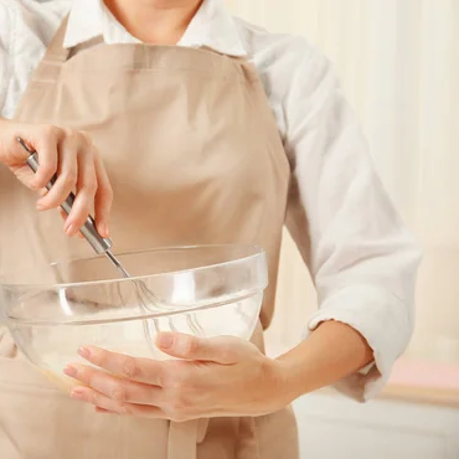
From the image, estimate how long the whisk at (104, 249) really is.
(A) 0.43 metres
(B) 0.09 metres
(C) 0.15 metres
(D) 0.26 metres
(D) 0.26 metres
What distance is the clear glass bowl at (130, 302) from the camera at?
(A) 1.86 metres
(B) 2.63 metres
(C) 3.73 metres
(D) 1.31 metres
(D) 1.31 metres
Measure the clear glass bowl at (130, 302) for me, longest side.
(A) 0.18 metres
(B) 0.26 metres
(B) 0.26 metres
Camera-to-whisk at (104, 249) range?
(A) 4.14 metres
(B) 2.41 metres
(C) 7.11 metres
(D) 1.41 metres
(D) 1.41 metres
